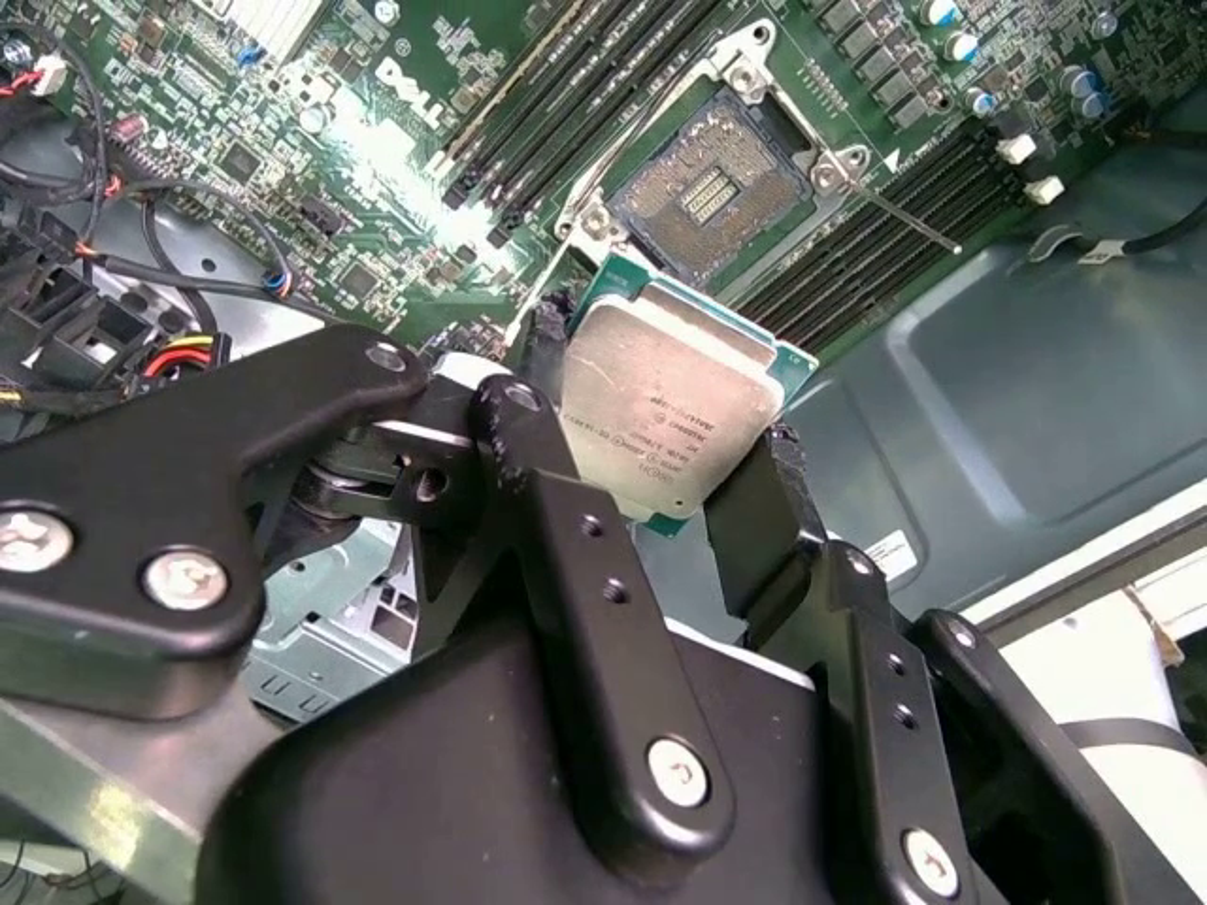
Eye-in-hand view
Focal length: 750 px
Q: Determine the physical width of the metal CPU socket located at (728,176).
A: roughly 6.6cm
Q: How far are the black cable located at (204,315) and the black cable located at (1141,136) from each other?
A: roughly 34.7cm
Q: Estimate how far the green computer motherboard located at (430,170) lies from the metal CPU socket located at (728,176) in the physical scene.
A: roughly 10.9cm
